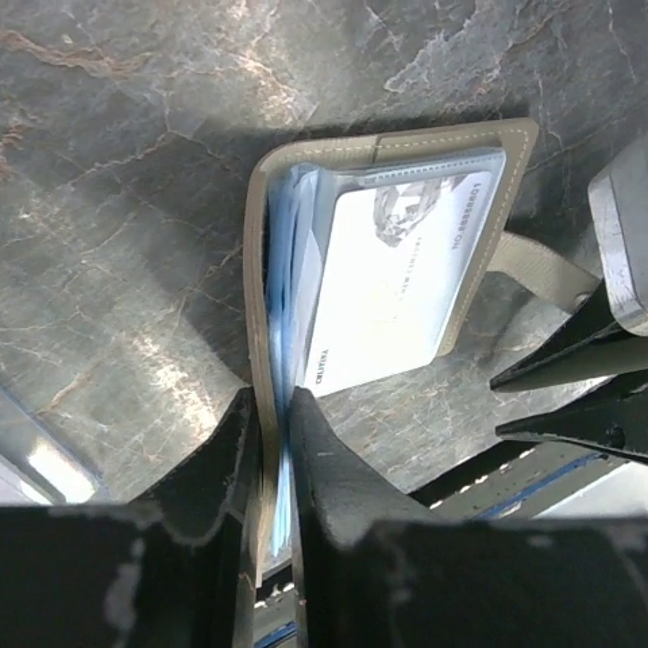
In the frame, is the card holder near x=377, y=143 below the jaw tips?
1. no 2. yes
1. no

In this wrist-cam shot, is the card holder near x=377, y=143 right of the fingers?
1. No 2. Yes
2. Yes

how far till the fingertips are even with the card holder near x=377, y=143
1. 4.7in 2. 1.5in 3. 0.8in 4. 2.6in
4. 2.6in

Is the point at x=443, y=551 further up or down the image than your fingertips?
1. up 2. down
2. down

